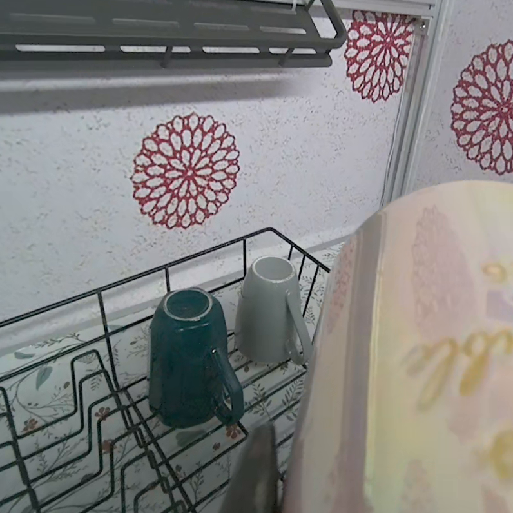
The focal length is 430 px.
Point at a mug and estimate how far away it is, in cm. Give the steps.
Pixel: (194, 379)
Endpoints: (188, 288), (197, 424)
Span in pixels = √((197 − 188)² + (424 − 288)²) = 136 px
Real span ≈ 13.1 cm
Depth = focal length × real span ÷ span in pixels = 430 × 13.1 ÷ 136 = 41.4 cm
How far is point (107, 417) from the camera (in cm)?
45.1
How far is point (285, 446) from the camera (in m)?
0.448
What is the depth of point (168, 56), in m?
0.434
